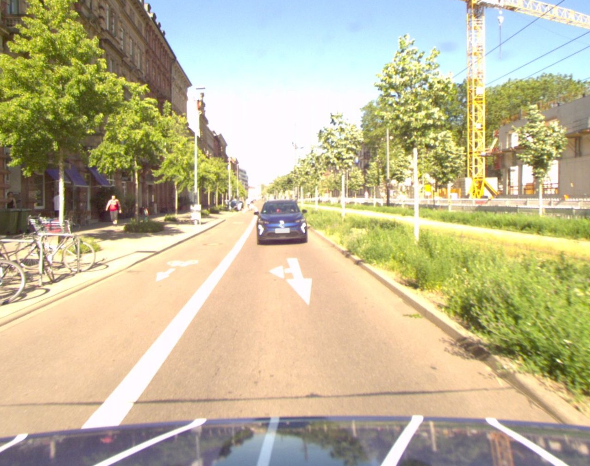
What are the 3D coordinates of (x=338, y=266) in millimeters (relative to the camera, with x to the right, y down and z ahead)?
(1016, 806, 10470)

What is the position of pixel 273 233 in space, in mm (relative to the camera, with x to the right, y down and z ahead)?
(-816, -1, 14256)

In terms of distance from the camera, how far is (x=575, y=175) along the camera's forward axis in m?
42.7

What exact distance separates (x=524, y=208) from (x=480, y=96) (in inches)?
2211

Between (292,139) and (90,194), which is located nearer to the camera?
(90,194)

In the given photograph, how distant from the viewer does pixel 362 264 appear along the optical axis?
948 cm

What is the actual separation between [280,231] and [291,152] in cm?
3299

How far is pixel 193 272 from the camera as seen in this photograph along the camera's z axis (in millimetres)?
10142

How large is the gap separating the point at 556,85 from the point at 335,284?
76.9 metres

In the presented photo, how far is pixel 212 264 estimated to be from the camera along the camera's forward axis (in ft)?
37.3

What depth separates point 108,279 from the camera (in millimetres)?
9263

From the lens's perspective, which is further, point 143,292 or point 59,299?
point 143,292

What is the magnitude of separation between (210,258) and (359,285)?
19.2 ft

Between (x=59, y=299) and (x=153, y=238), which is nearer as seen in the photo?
(x=59, y=299)

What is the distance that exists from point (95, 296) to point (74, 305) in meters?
0.73

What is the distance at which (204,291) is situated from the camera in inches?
318

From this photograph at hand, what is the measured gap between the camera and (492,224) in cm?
2279

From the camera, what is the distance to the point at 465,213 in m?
27.8

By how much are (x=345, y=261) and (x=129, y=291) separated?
5.39 meters

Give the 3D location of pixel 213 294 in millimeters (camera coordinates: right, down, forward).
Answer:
(-1553, 1132, 7825)

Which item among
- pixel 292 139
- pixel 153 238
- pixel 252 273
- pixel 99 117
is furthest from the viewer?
pixel 292 139

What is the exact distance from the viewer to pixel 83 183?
74.8 ft

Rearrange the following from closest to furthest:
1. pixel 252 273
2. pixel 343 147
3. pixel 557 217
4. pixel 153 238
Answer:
pixel 252 273, pixel 153 238, pixel 343 147, pixel 557 217
